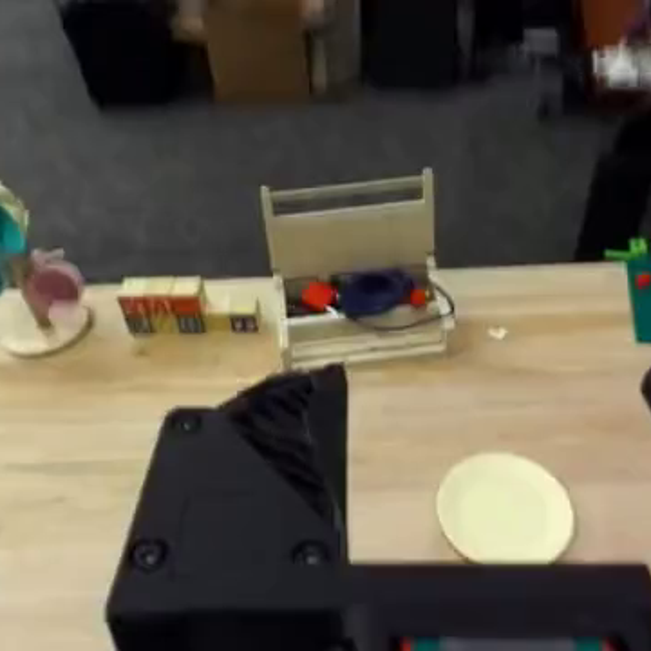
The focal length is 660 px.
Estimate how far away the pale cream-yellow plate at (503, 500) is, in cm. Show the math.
Physical size ≈ 11.6 cm
Edges: (436, 507), (572, 507)
Size in pixels = 572 - 436 = 136 px
Distance = focal length · physical size / size in pixels = 660 · 11.6 / 136 = 56.3 cm
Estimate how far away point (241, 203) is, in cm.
260.2
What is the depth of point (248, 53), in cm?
307.6
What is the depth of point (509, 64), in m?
3.391
